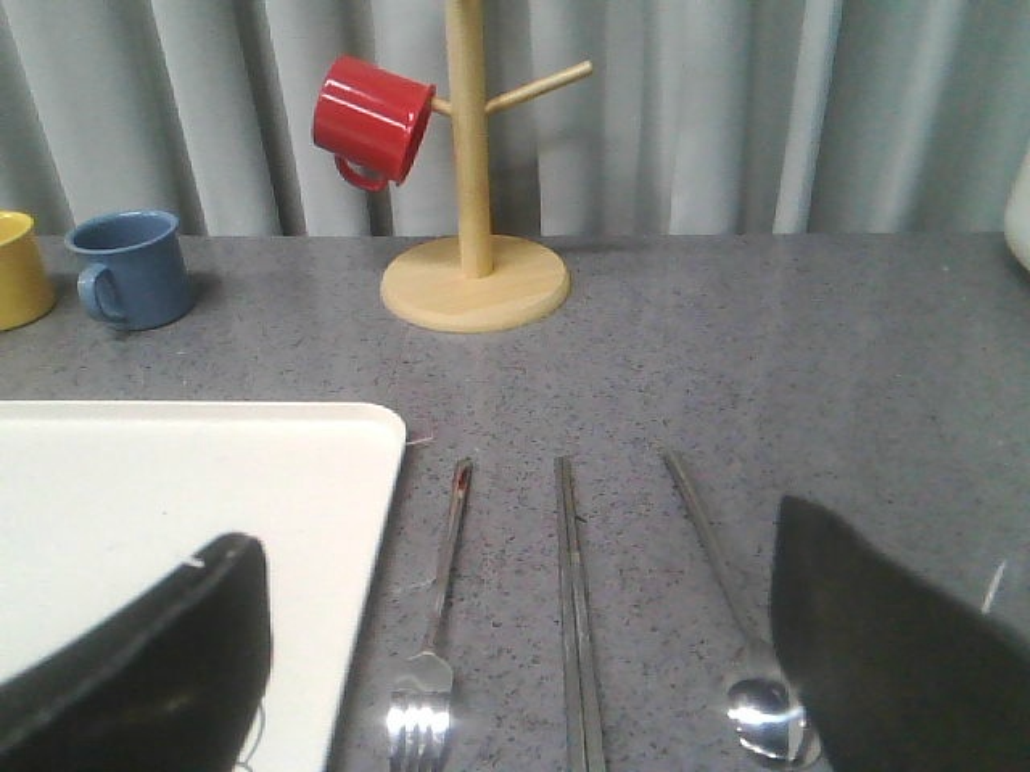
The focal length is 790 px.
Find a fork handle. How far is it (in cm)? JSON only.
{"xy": [462, 470], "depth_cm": 44.6}
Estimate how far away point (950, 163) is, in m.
0.686
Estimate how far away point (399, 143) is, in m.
0.556
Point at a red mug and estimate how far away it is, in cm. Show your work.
Pixel: (374, 111)
Opposite edges: (315, 107), (418, 144)
Span in pixels = √((418 − 315)² + (144 − 107)²) = 109 px
Real span ≈ 7.4 cm
Distance = focal length × real span ÷ span in pixels = 790 × 7.4 ÷ 109 = 53.6 cm
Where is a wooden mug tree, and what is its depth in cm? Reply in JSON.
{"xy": [473, 282], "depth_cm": 61.6}
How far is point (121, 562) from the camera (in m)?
0.393
